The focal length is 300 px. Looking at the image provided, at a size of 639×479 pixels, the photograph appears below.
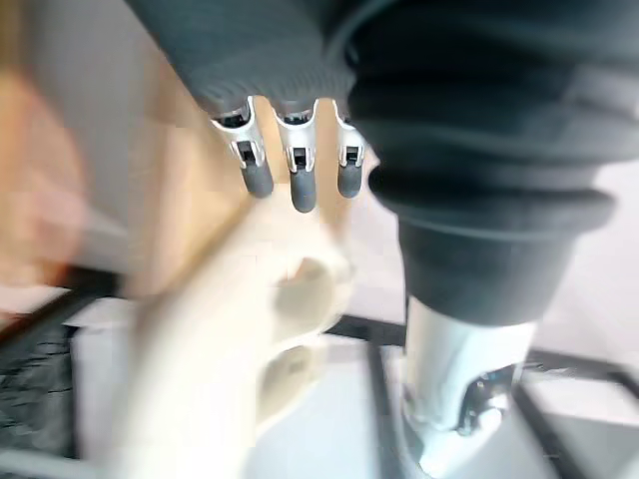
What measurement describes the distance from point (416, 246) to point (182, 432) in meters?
0.132

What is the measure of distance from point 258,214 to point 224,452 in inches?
4.21

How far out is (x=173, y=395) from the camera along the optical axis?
0.122 meters

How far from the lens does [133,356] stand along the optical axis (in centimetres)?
10.7

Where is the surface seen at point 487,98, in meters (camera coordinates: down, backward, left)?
(-0.023, -0.047, -0.024)

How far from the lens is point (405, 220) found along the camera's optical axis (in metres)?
0.068

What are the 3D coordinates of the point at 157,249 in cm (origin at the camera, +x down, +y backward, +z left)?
(0.1, -12.3, 7.0)

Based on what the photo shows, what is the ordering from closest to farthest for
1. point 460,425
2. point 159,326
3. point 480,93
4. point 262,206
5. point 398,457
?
point 480,93, point 460,425, point 159,326, point 262,206, point 398,457

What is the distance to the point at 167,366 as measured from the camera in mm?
115

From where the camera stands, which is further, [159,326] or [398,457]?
[398,457]

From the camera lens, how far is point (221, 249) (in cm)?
13.7

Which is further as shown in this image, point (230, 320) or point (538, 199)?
point (230, 320)

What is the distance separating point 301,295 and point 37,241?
382 millimetres

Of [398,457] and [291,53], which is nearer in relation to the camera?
[291,53]

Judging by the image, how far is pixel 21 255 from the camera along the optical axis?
0.347 metres

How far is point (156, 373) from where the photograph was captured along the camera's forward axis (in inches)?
4.45

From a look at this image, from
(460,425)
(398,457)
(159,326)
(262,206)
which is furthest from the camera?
(398,457)

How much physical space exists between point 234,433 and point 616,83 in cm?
16.5

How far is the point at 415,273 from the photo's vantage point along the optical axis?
0.072 meters

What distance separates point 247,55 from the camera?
0.061 meters

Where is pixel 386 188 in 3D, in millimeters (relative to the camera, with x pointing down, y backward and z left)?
(-13, -65, -13)

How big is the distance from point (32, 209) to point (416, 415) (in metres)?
0.454
